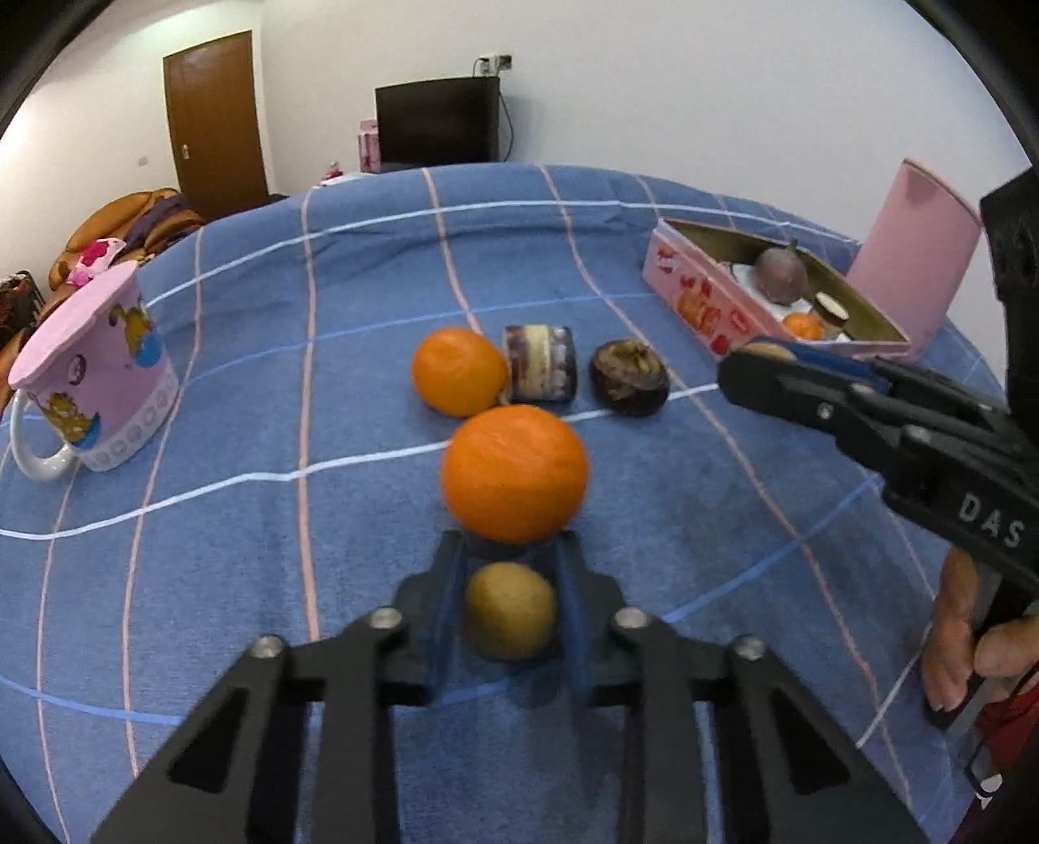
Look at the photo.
How far does the camera sit from the dark brown fruit at 629,373?
Options: 6.5 inches | 4.2 inches
=> 6.5 inches
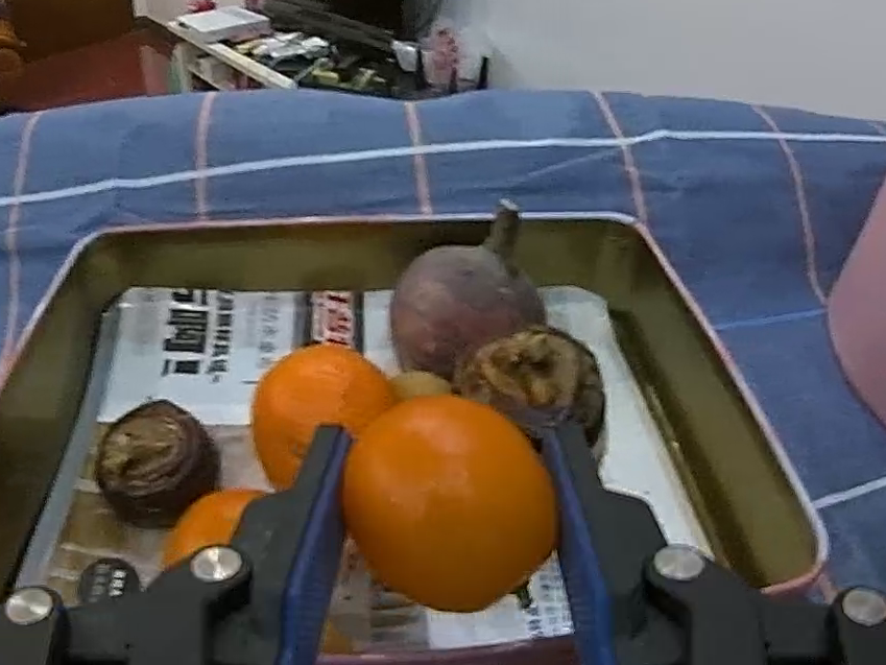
How far does the camera sit from the orange at 450,504?
Options: 2.1 inches | 3.7 inches
=> 3.7 inches
